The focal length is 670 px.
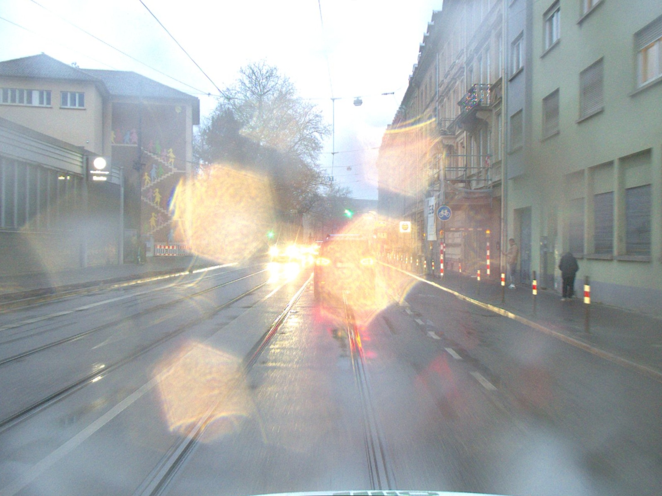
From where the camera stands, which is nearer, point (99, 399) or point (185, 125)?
point (99, 399)

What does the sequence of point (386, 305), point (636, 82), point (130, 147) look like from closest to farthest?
point (636, 82) → point (386, 305) → point (130, 147)

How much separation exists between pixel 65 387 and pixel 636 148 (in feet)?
44.2

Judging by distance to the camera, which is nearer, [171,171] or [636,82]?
[636,82]

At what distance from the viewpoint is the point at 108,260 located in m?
38.5

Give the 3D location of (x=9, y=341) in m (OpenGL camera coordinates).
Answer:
(-4.98, -1.38, -10.52)

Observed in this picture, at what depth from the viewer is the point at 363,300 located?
18778mm

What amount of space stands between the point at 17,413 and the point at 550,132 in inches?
775

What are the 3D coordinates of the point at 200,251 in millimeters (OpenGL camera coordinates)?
(-14333, -329, -73554)

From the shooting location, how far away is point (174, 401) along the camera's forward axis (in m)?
6.63

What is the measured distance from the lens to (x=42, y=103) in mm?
55215

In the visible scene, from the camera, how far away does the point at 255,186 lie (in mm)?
61014

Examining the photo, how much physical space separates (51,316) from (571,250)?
13296 mm

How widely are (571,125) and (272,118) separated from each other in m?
43.5

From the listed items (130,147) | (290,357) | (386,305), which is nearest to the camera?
(290,357)

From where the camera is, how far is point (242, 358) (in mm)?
9158

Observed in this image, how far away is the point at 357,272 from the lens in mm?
18874

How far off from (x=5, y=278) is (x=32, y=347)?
1826 centimetres

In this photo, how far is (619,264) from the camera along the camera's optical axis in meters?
16.4

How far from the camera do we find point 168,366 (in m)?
8.37

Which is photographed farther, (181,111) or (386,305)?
(181,111)

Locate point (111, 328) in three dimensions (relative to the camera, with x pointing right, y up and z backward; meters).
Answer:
(-3.82, -1.34, -11.75)

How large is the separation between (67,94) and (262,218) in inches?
997
